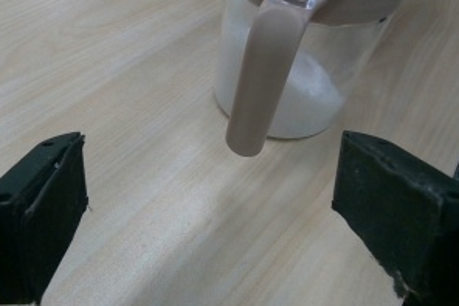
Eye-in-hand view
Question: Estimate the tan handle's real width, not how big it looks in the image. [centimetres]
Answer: 1.7 cm

